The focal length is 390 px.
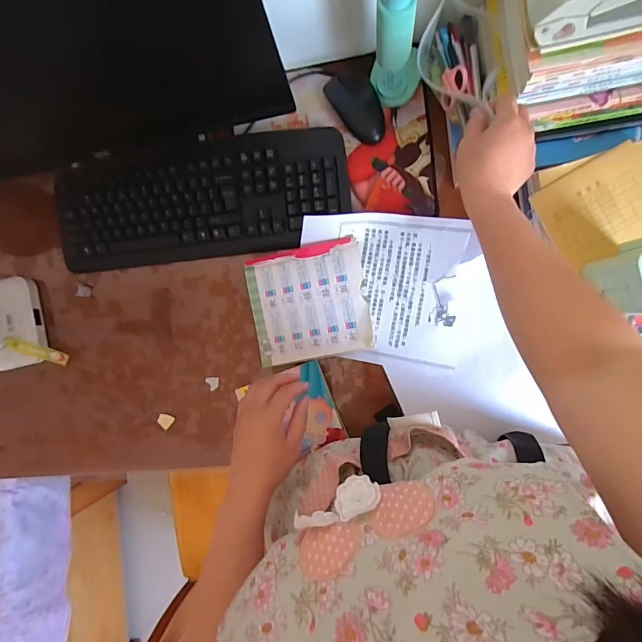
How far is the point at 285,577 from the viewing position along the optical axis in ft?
0.86

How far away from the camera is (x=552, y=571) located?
0.20 metres

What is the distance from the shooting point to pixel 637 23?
1.244ft

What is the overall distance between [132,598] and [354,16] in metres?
1.86

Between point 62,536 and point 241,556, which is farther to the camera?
point 62,536

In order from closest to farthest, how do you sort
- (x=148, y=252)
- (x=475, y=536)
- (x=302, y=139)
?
1. (x=475, y=536)
2. (x=302, y=139)
3. (x=148, y=252)

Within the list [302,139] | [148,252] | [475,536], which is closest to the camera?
[475,536]

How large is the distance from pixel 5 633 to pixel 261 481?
1.20 metres

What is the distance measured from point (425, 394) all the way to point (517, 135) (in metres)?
0.33

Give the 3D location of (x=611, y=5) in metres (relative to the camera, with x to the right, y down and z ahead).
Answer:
(0.266, -0.289, 0.358)

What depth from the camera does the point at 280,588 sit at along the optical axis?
0.836 ft

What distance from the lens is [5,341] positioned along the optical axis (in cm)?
60.1

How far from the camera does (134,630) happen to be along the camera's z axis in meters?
1.44

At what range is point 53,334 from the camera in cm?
64.3

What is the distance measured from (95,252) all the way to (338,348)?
15.78 inches

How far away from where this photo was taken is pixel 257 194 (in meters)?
0.56

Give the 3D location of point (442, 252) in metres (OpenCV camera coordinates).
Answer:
(0.164, -0.092, 0.527)

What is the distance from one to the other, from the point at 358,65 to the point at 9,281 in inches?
25.57

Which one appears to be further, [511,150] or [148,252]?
[148,252]

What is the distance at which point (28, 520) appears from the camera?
41.81 inches

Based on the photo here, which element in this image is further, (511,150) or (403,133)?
(403,133)

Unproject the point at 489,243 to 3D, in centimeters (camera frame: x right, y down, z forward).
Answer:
(16.8, -7.8, 39.1)

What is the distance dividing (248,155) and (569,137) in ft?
1.40
